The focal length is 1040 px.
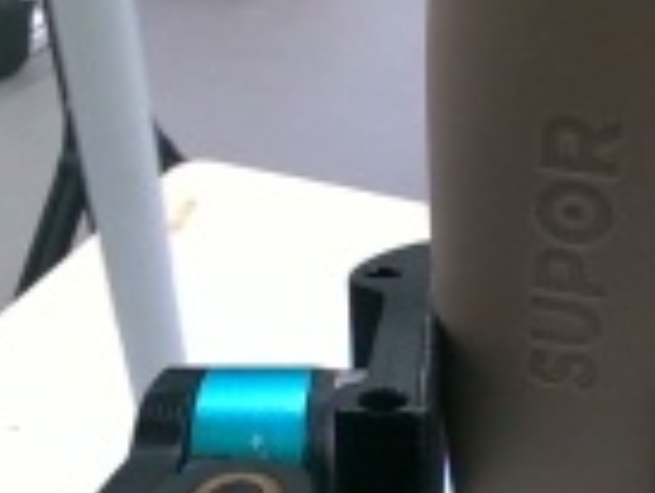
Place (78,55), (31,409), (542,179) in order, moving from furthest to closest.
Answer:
(31,409) > (78,55) > (542,179)

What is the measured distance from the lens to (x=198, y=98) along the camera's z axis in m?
2.278

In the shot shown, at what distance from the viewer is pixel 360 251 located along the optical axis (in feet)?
2.156

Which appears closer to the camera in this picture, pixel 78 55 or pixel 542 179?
pixel 542 179

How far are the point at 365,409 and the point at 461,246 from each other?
0.015 metres

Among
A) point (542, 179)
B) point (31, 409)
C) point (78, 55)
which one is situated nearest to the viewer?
point (542, 179)

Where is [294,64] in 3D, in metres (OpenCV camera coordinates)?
(-0.068, -0.411, 2.404)

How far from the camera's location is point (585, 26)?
0.070 m

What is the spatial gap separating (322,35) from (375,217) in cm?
191.4

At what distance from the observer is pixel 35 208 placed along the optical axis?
194.1 centimetres

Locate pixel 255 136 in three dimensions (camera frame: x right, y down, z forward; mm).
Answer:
(-136, -220, 2133)

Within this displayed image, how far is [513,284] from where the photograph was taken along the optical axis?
0.276 ft

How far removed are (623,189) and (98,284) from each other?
579 mm

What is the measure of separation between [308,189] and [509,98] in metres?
0.653

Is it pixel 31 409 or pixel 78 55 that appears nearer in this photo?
pixel 78 55

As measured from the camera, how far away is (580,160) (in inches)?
2.99

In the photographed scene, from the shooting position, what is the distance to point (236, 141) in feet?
6.926

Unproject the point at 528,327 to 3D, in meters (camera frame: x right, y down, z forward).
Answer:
(0.017, 0.007, 0.086)

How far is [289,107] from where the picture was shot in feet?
7.290

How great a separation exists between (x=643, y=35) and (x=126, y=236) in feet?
0.755

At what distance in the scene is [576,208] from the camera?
3.08 inches

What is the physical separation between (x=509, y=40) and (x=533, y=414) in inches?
1.36
